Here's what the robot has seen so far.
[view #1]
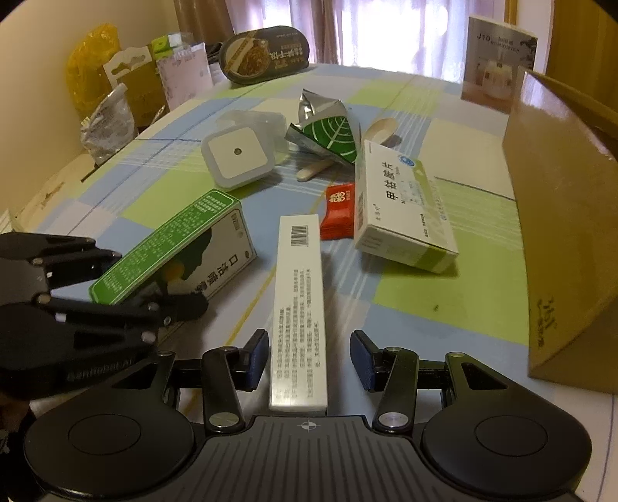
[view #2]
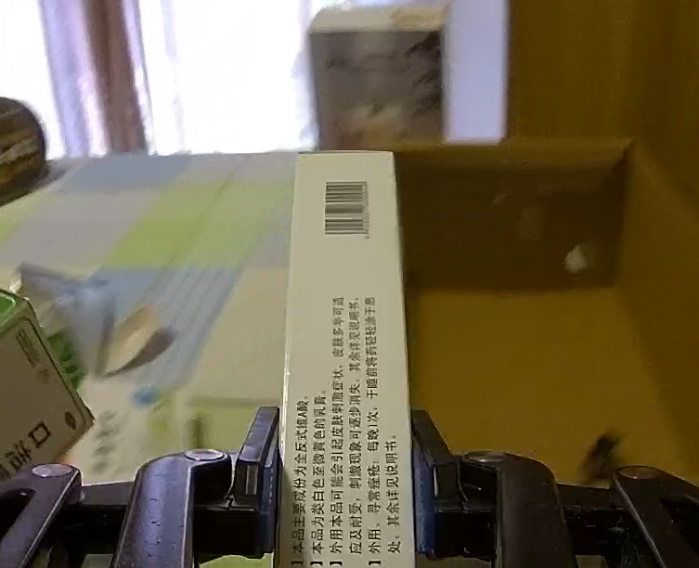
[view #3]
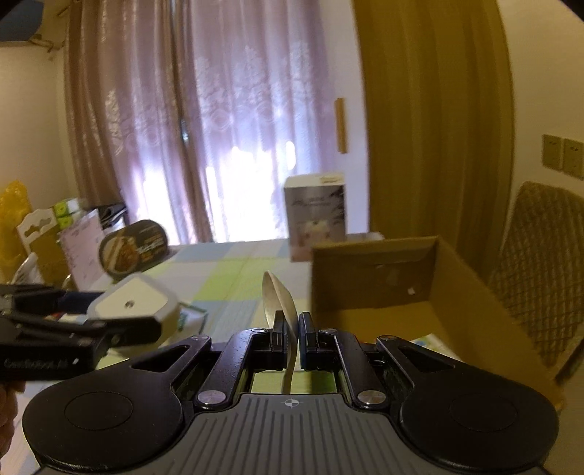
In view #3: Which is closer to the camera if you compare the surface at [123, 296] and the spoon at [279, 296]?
the spoon at [279, 296]
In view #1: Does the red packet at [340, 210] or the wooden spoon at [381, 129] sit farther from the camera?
the wooden spoon
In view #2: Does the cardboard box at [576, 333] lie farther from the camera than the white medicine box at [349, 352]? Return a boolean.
true
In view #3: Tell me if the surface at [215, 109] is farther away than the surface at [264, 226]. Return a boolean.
false
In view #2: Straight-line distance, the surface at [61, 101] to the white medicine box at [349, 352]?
1727 mm
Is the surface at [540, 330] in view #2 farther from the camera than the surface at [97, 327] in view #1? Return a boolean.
true
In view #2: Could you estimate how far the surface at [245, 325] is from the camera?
540 mm
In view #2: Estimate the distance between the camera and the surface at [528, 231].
521 mm
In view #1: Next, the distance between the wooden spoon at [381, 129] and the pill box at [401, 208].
180 mm
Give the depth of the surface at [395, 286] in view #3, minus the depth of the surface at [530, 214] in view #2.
-79 mm
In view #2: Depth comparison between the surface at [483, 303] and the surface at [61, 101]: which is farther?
the surface at [61, 101]
